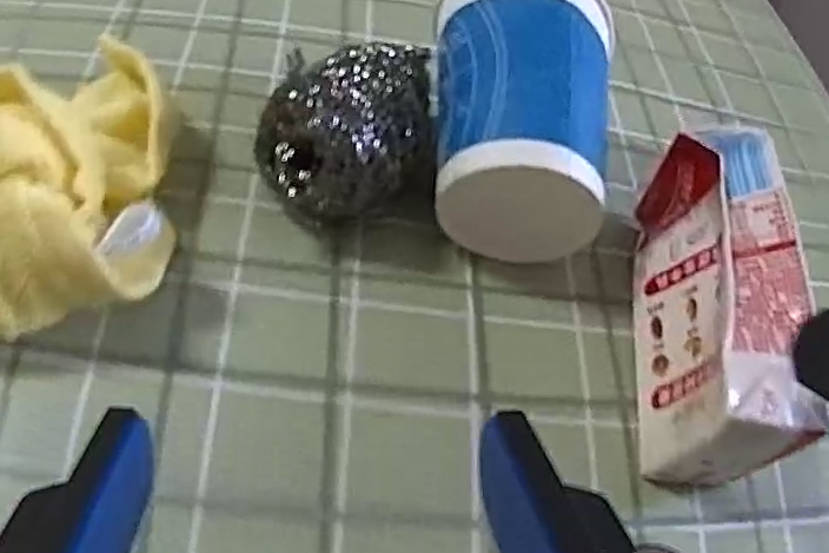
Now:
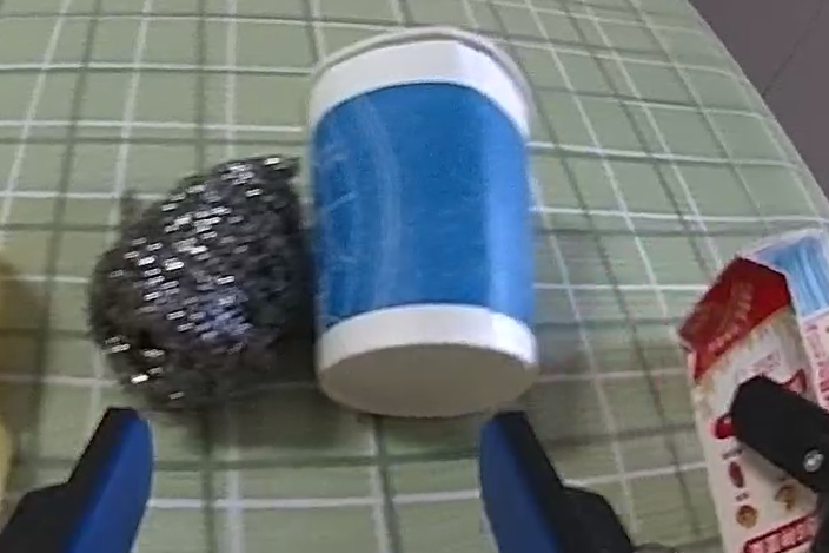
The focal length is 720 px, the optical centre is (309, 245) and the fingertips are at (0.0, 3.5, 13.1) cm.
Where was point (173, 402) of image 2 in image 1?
[318, 210]
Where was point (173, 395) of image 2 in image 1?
[320, 202]
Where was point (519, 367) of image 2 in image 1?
[595, 206]
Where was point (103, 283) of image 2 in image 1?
[274, 108]
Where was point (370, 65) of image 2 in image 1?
out of view
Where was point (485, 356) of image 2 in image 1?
[569, 186]
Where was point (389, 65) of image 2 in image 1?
out of view
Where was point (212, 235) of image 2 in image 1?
[363, 83]
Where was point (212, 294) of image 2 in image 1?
[361, 118]
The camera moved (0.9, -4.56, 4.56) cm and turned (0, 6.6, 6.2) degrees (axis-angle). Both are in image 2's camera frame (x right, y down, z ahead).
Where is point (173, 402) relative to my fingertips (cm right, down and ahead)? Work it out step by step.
Same point in image 1: (318, 210)
Lens distortion: small
With the camera's turn undone = (318, 210) rotated by (0, -6.6, -6.2) degrees = (231, 214)
Disparity in y = 214 - 402 = -188 px
Pixels from centre = 214 - 245 = -31 px
Depth = (focal length · move down - pixels from centre · move ahead) / disparity = (720 · (-4.56) - (-31) · 4.56) / (-188) = (-3283.2 - (-141.36)) / (-188) = -3141.84 / (-188) = 16.7 cm
Right of the camera = (x - centre x) · depth / focal length = (173 - 309) · 16.7 / 720 = -3.2 cm
Down from the camera = (y - centre y) · depth / focal length = (402 - 245) · 16.7 / 720 = 3.6 cm
Offset = (right, down, depth) - fingertips = (-3.2, 3.6, 16.7) - (0.0, 3.5, 13.1) = (-3.2, 0.1, 3.6) cm
Is that point where the fingertips would close? no
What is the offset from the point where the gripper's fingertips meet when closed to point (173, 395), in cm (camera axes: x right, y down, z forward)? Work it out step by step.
Same point in image 1: (320, 202)
Lens distortion: small
With the camera's turn undone = (320, 202) rotated by (0, -6.6, -6.2) degrees = (232, 205)
Disparity in y = 205 - 395 = -190 px
Pixels from centre = 205 - 245 = -40 px
Depth = (focal length · move down - pixels from centre · move ahead) / disparity = (720 · (-4.56) - (-40) · 4.56) / (-190) = (-3283.2 - (-182.4)) / (-190) = -3100.8 / (-190) = 16.3 cm
Right of the camera ≈ -3.2 cm
Down from the camera ≈ 3.5 cm
Offset = (right, down, depth) - fingertips = (-3.2, 3.5, 16.3) - (0.0, 3.5, 13.1) = (-3.2, 0.0, 3.2) cm
Is that point where the fingertips would close? no
